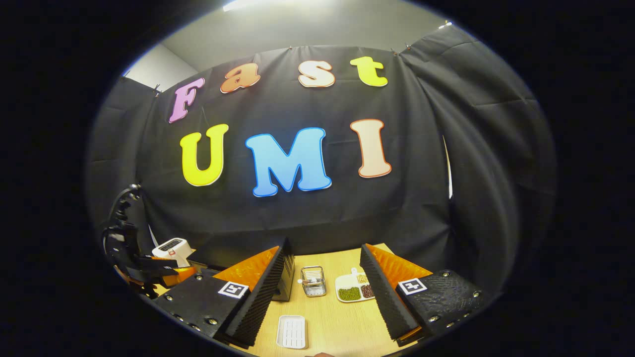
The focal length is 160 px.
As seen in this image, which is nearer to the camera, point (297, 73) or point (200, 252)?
point (200, 252)

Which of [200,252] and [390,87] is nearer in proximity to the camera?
[200,252]

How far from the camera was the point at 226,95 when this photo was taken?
1.942ft

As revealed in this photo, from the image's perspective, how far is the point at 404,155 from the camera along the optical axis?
66.1 centimetres

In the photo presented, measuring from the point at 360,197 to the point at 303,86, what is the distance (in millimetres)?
646

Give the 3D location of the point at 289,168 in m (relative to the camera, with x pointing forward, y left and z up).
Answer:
(0.654, 0.121, 0.065)

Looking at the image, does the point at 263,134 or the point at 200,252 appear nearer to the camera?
the point at 200,252

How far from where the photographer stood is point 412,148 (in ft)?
2.10

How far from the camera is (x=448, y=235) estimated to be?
56.1cm

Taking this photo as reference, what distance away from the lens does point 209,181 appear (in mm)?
615

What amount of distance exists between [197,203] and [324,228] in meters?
0.64

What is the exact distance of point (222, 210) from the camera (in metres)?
0.64

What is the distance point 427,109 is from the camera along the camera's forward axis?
1.900ft

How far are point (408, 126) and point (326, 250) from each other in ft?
2.56

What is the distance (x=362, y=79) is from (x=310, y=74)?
271 millimetres

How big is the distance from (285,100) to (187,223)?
865 millimetres

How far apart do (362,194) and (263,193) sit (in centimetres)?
43.1

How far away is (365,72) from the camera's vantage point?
628 mm

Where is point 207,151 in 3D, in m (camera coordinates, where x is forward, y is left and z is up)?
(0.608, 0.532, 0.166)

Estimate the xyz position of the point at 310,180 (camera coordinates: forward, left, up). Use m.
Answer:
(0.662, 0.032, 0.006)

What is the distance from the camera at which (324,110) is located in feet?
2.11
